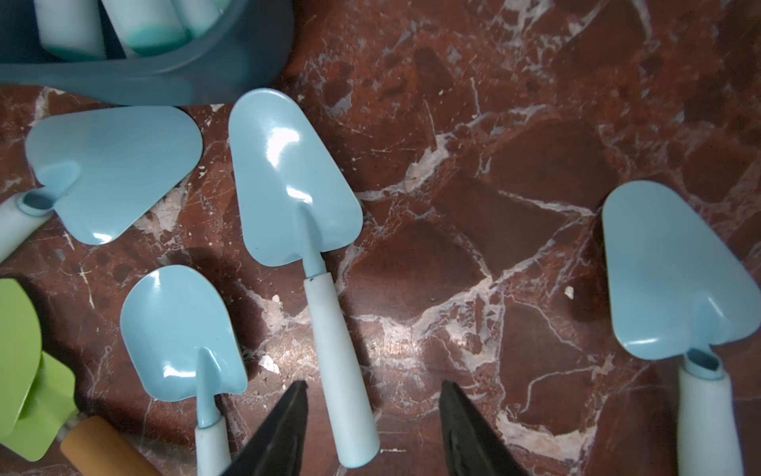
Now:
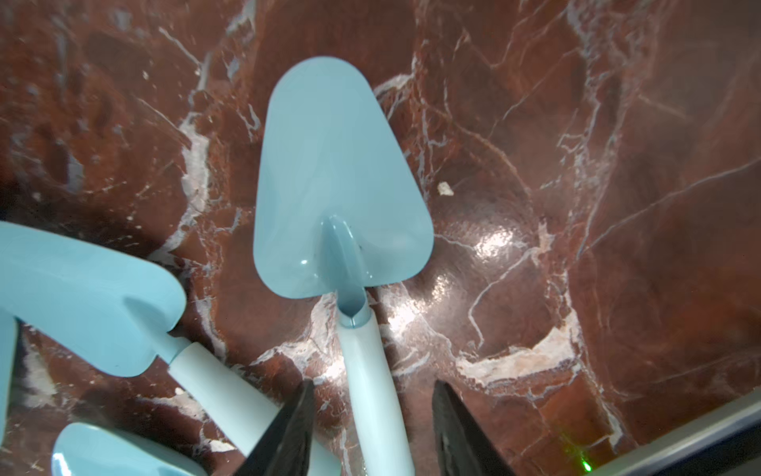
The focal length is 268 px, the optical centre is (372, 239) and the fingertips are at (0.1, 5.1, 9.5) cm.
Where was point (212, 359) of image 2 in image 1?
[336, 294]
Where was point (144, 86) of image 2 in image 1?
[434, 97]
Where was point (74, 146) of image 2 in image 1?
[357, 91]
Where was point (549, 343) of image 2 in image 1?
[567, 439]
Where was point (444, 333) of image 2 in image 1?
[504, 386]
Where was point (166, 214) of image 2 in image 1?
[381, 175]
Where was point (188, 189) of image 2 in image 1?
[410, 172]
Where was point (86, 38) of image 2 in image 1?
[422, 46]
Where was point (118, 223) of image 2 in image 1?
[341, 156]
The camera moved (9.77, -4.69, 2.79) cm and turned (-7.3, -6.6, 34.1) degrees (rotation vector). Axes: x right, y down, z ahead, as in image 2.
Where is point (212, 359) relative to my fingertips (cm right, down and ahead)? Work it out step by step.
In image 1: (336, 294)
Lens distortion: small
Without the rotation = (336, 294) rotated by (7.3, 6.6, -34.1) degrees = (392, 263)
Parallax in x = 392 − 212 = 180 px
Pixels from centre = 392 − 372 = 20 px
Depth = (focal length × move right − pixels from centre × move ahead) ÷ parallax = (268 × 9.77 − 20 × 2.79) ÷ 180 = (2618.36 − 55.8) ÷ 180 = 2562.56 ÷ 180 = 14.2 cm
Right of the camera ≈ -8.5 cm
Down from the camera ≈ 6.0 cm
From the fingertips = (right, down, depth) − fingertips = (-8.5, 6.0, 14.2) − (0.1, 5.1, 9.5) = (-8.6, 0.9, 4.7) cm
Is that point where the fingertips would close? no
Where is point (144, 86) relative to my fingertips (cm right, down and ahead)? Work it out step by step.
In image 1: (434, 97)
Lens distortion: small
Without the rotation = (434, 97) rotated by (7.3, 6.6, -34.1) degrees = (361, 28)
Parallax in x = 361 − 144 = 217 px
Pixels from centre = 361 − 372 = -11 px
Depth = (focal length × move right − pixels from centre × move ahead) ÷ parallax = (268 × 9.77 − (-11) × 2.79) ÷ 217 = (2618.36 − (-30.69)) ÷ 217 = 2649.05 ÷ 217 = 12.2 cm
Right of the camera ≈ -10.4 cm
Down from the camera ≈ -6.5 cm
From the fingertips = (right, down, depth) − fingertips = (-10.4, -6.5, 12.2) − (0.1, 5.1, 9.5) = (-10.5, -11.6, 2.7) cm
Is that point where the fingertips would close? no
